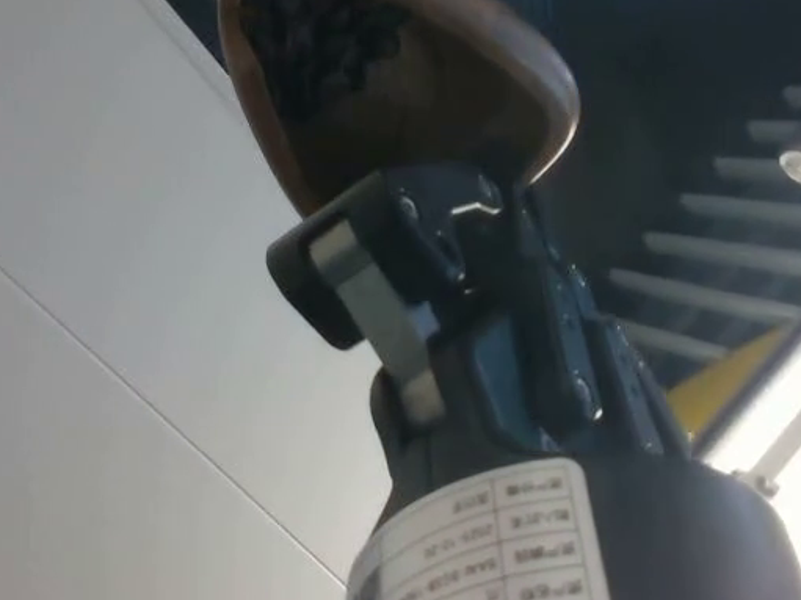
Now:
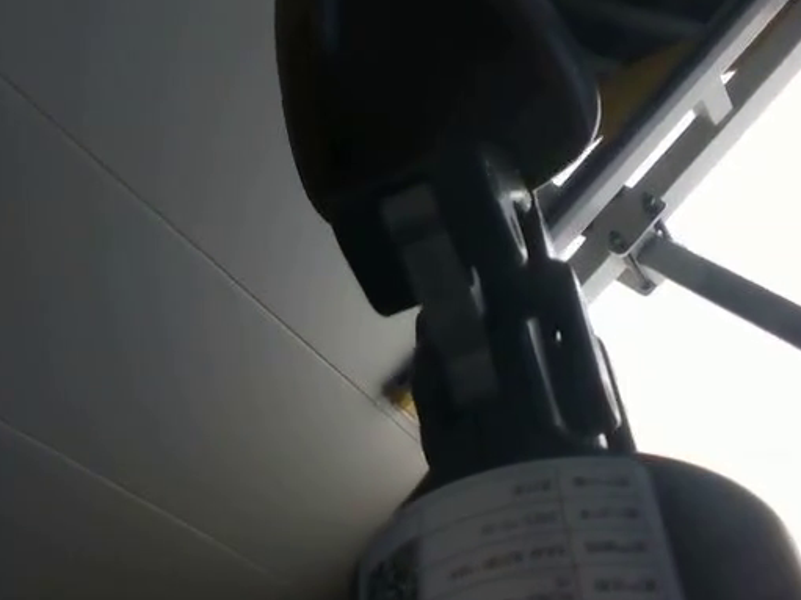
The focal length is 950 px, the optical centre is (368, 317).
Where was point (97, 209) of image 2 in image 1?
[190, 489]
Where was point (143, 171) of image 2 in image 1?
[236, 453]
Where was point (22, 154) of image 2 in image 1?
[123, 436]
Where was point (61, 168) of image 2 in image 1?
[158, 450]
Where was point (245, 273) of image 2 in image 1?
[335, 557]
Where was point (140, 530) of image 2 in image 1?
out of view
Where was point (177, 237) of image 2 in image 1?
[268, 519]
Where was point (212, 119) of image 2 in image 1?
[305, 403]
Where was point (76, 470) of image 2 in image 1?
out of view
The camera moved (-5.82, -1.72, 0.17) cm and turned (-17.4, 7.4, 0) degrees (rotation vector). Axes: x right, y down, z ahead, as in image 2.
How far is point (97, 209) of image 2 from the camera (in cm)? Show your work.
Match in image 1: (190, 489)
Lens distortion: small
Without the rotation = (190, 489) rotated by (17.4, -7.4, 0) degrees = (60, 198)
Parallax in x = 60 - 97 = -37 px
Pixels from centre = 60 - 368 = -308 px
Depth = (focal length * move right - pixels from centre * move ahead) / parallax = (950 * (-5.82) - (-308) * 0.17) / (-37) = (-5529 - (-52.36)) / (-37) = -5476.64 / (-37) = 148.0 cm
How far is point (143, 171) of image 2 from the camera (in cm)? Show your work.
Match in image 1: (236, 453)
Lens distortion: small
Without the rotation = (236, 453) rotated by (17.4, -7.4, 0) degrees = (106, 162)
Parallax in x = 106 - 143 = -37 px
Pixels from centre = 106 - 368 = -262 px
Depth = (focal length * move right - pixels from centre * move ahead) / parallax = (950 * (-5.82) - (-262) * 0.17) / (-37) = (-5529 - (-44.54)) / (-37) = -5484.46 / (-37) = 148.2 cm
